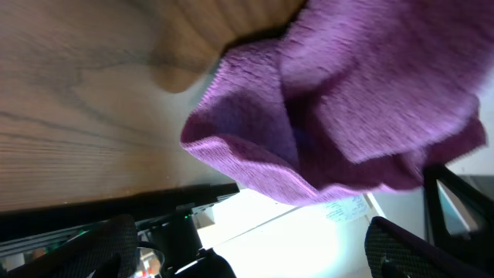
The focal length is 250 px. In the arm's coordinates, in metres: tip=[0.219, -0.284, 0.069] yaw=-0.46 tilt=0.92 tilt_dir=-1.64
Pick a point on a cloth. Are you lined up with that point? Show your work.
Cloth: at (338, 105)
Where the gripper would land if lowered straight down: (169, 59)
Error right in the image ≈ 0.075 m
Error up in the image ≈ -0.029 m
Image right, in the arm's axes = (cos(yaw), sin(yaw)) = (cos(-0.46), sin(-0.46)) = (0.896, -0.444)
Image up, in the arm's axes = (-sin(yaw), cos(yaw)) = (0.444, 0.896)
Move = error right * image right + error up * image up = 0.075 * (0.896, -0.444) + (-0.029) * (0.444, 0.896) = (0.054, -0.059) m
Goal = tip + move = (0.219, -0.284) + (0.054, -0.059) = (0.273, -0.343) m
Distance to move = sqrt(0.054^2 + (-0.059)^2) = 0.080 m
Lined up (within 0.02 m)? 0.080 >= 0.02, so no
